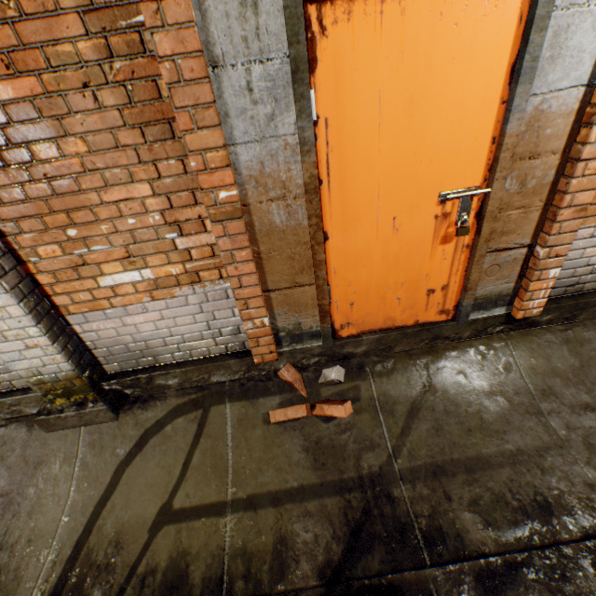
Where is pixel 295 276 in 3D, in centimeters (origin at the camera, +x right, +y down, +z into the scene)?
(-2, -16, 213)

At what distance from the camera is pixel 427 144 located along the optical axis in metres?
1.73

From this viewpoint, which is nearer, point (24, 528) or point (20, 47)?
point (20, 47)

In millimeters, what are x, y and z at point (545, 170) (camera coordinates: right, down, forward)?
(1555, -799, 1874)

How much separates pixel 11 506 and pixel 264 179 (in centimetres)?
312

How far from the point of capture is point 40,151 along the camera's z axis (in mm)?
1606

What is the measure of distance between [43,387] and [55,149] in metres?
1.85

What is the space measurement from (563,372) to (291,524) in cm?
249

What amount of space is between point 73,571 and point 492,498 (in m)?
2.84

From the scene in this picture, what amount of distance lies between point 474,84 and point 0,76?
236cm

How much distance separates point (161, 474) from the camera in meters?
2.34

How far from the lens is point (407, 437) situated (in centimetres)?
234

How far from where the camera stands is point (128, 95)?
4.95ft

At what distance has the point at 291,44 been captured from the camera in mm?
1369

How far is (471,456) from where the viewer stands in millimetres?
2197

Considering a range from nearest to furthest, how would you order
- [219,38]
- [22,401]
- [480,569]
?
[219,38]
[480,569]
[22,401]

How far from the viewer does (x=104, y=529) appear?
214 centimetres

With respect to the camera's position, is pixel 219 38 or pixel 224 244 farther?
pixel 224 244

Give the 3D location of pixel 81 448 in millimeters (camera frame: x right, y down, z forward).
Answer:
(-1805, 1254, 2484)

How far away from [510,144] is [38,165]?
2672 millimetres

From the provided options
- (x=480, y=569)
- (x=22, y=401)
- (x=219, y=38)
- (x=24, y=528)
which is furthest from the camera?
(x=22, y=401)

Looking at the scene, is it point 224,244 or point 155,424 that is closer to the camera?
point 224,244

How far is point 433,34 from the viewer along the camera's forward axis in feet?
4.74
